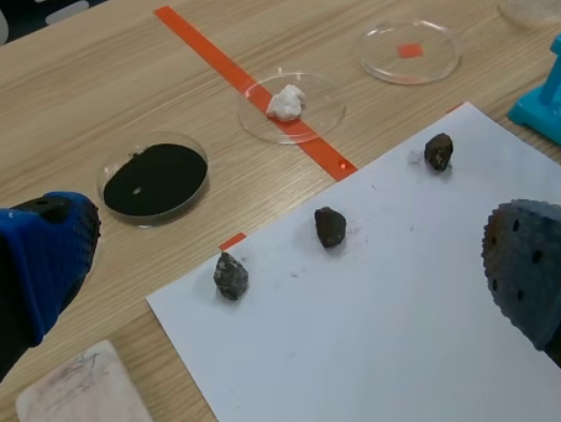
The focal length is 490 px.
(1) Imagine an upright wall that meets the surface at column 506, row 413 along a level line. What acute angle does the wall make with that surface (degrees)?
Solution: 90 degrees
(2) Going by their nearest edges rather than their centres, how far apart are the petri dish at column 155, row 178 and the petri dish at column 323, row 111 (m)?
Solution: 0.04 m
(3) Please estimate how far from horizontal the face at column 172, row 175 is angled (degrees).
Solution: 3 degrees
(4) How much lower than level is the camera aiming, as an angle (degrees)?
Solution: 52 degrees
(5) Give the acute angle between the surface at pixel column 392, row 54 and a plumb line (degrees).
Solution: 90 degrees
